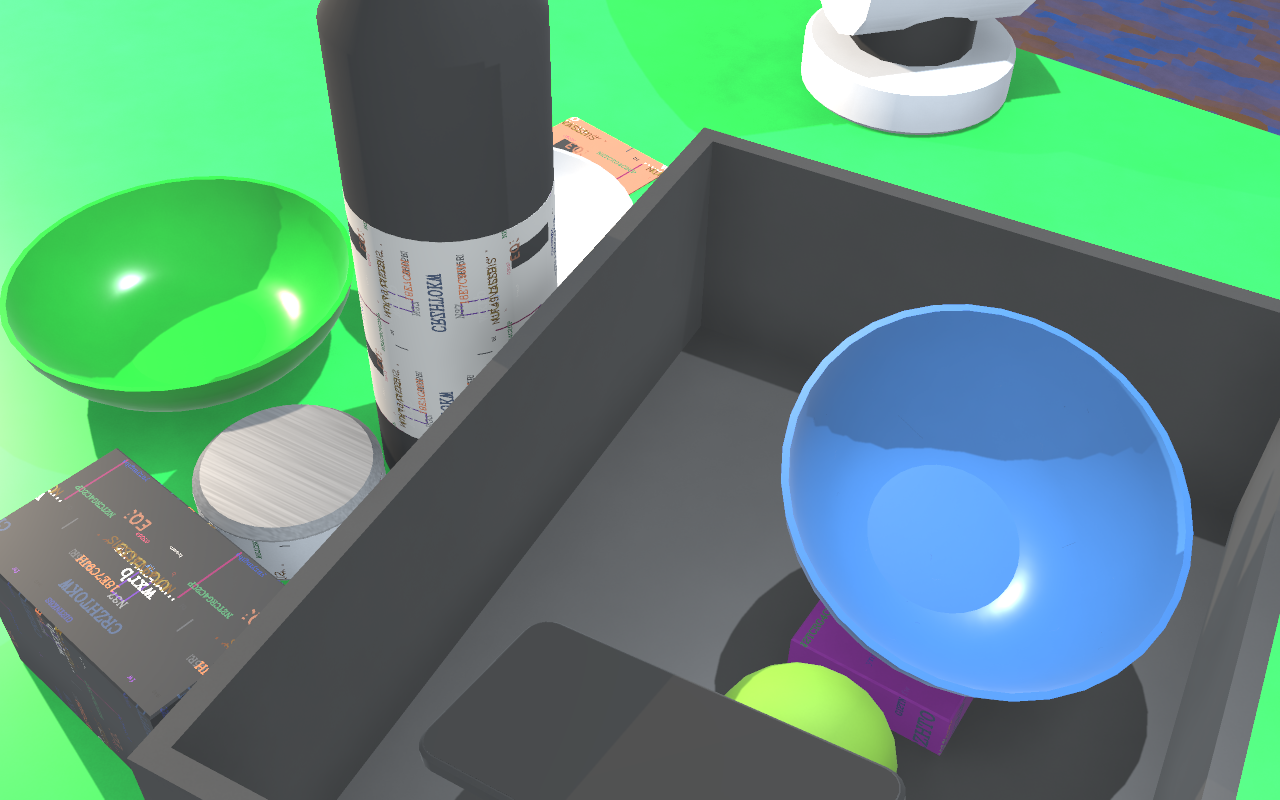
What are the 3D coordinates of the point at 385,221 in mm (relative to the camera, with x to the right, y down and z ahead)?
(-101, -71, 548)

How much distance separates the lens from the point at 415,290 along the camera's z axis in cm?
56.7

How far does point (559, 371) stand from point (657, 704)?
6.56 inches

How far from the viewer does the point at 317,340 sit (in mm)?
679

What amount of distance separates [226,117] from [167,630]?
482 mm

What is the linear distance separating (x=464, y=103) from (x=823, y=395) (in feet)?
0.603

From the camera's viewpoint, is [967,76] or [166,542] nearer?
[166,542]

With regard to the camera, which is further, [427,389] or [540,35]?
[427,389]

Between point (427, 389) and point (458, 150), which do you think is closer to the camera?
point (458, 150)

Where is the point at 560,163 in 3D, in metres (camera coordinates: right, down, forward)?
(-0.046, -0.137, 0.801)

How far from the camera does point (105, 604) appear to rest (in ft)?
1.681

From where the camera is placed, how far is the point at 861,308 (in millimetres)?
688

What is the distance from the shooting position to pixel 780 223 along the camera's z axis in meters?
0.679

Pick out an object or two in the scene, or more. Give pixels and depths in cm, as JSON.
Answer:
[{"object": "bowl", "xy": [986, 503], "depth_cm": 59.6}, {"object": "can", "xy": [286, 481], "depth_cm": 61.7}]

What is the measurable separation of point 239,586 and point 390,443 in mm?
145

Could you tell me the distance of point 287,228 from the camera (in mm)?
761

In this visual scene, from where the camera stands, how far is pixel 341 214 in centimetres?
82.0

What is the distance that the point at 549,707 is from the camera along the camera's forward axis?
48.8 centimetres
